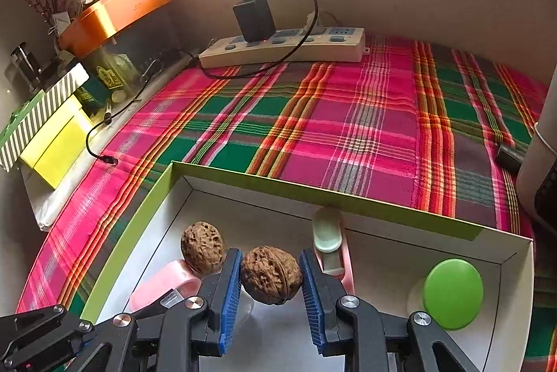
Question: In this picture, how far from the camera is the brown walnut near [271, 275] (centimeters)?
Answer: 10.4 centimeters

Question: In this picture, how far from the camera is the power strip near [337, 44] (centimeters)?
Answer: 24.8 centimeters

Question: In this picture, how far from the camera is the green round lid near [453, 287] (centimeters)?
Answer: 7.9 centimeters

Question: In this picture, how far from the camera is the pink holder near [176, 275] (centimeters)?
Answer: 13.2 centimeters

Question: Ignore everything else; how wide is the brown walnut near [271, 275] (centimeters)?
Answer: 2.9 centimeters

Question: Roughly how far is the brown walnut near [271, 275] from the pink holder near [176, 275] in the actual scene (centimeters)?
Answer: 6.3 centimeters

